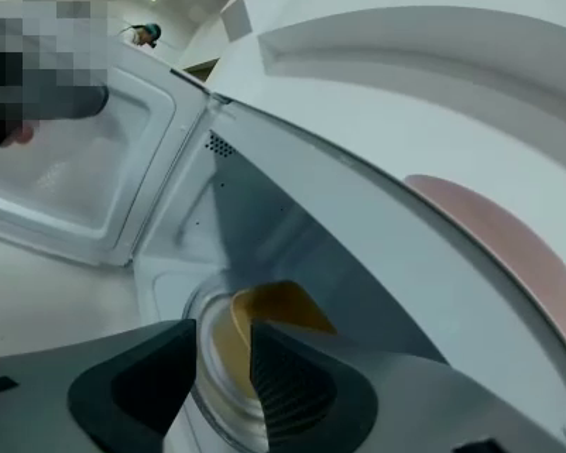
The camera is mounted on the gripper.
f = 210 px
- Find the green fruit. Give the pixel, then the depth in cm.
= not in frame
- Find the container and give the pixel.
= (220, 405)
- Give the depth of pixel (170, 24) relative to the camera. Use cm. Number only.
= 282.1
